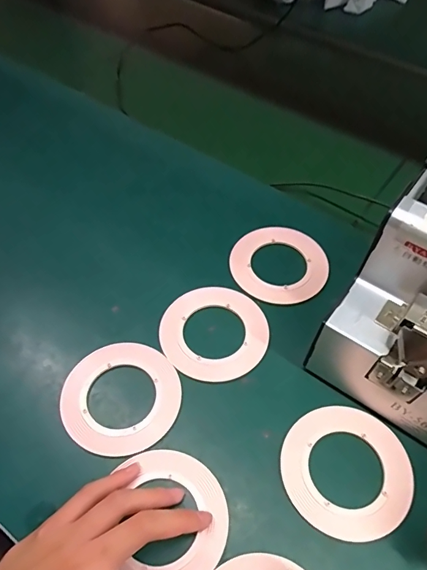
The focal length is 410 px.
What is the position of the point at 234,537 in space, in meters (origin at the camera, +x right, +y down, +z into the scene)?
(0.016, 0.188, 0.285)

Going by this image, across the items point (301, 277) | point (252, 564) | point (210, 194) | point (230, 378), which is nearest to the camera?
point (252, 564)

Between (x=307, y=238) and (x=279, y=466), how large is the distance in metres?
0.248

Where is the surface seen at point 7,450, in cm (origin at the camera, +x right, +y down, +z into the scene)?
(-16.9, 13.6, 32.3)

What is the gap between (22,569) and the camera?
0.812ft

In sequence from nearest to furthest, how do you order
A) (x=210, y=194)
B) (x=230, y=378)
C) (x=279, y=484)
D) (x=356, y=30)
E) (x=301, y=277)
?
(x=279, y=484), (x=230, y=378), (x=301, y=277), (x=210, y=194), (x=356, y=30)

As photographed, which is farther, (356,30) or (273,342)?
(356,30)

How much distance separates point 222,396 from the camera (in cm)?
35.4

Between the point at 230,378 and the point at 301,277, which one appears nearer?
the point at 230,378

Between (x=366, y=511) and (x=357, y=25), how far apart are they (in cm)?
89.2

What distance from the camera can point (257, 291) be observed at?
42.3cm

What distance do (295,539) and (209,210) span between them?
511mm

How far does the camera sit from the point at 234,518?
29.5cm

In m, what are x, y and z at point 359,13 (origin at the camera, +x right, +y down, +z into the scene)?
(0.270, -0.495, 0.828)

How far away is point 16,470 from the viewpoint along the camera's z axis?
31.2cm

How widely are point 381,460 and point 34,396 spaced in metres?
0.298

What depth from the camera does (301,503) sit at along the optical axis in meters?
0.298

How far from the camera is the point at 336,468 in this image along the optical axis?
31.3cm

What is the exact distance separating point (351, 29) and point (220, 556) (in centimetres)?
93.8

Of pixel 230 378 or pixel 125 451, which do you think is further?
pixel 230 378

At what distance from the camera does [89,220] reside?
623 millimetres

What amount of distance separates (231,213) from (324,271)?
0.960 feet

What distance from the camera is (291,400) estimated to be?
349mm
